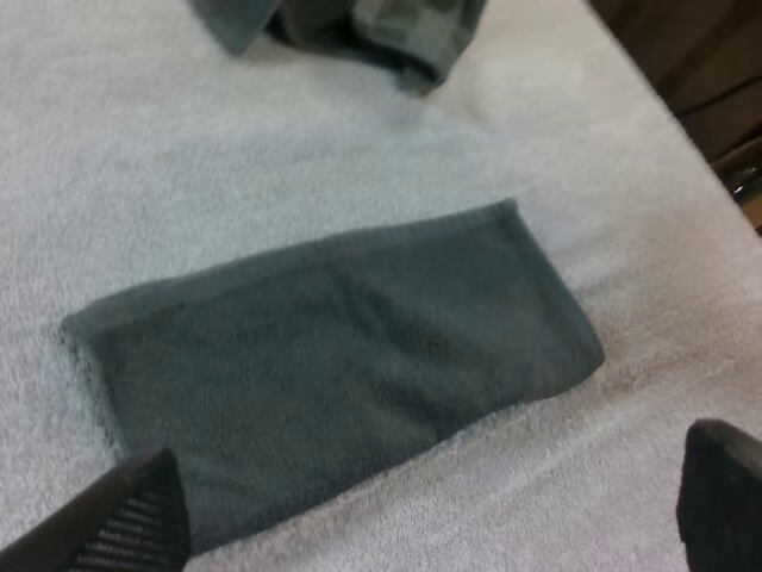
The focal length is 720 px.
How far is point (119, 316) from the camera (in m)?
0.346
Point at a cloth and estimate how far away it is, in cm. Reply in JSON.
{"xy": [298, 370], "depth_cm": 37.5}
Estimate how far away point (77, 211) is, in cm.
37.4
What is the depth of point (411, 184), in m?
0.472
